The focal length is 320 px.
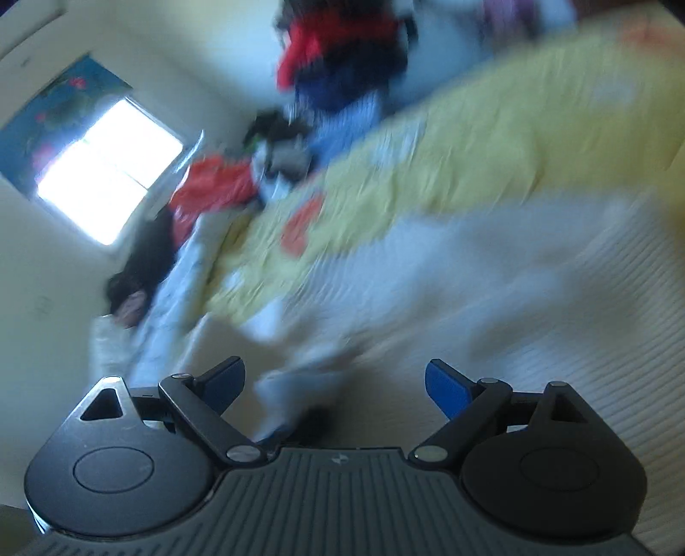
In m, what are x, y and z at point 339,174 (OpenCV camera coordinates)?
(0.000, -0.175, 0.487)

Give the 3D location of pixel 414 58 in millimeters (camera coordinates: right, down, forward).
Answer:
(350, -1054, 1186)

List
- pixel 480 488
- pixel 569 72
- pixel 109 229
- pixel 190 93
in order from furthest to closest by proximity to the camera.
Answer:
pixel 190 93 → pixel 109 229 → pixel 569 72 → pixel 480 488

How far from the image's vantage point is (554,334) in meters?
0.14

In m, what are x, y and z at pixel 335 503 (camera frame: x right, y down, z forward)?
(-0.001, 0.036, 0.044)

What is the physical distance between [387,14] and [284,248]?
1.46 metres

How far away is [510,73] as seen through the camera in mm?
289

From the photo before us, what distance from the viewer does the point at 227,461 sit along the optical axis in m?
0.05

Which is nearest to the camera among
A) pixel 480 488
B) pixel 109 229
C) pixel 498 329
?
pixel 480 488

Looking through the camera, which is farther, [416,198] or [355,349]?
[416,198]

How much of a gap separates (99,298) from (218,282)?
1710 mm

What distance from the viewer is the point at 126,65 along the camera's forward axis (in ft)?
5.80

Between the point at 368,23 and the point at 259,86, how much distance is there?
1385mm

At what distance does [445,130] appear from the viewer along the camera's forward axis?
0.32 m

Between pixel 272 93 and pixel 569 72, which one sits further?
pixel 272 93

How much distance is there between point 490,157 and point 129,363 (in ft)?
2.50

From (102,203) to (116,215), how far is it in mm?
146

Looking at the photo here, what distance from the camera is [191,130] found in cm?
218.8

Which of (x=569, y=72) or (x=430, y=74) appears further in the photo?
(x=430, y=74)

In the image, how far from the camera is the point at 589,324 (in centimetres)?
12.5

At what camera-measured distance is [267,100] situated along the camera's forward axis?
7.548 ft

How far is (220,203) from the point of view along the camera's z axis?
2.697 feet

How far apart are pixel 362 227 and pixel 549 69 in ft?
0.98
